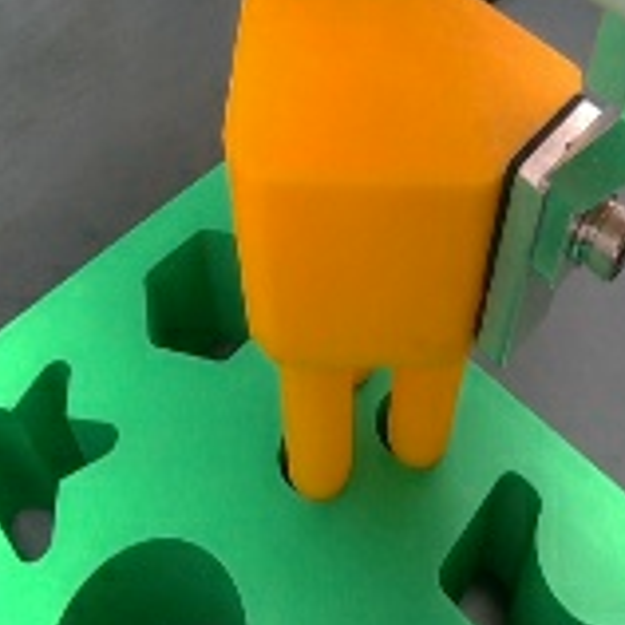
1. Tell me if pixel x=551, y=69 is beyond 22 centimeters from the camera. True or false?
false
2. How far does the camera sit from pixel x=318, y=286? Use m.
I'd estimate 0.119 meters.
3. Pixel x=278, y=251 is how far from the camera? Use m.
About 0.115 meters.
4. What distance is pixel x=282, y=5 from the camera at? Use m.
Its depth is about 0.131 meters.
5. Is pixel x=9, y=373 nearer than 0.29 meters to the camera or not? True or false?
true
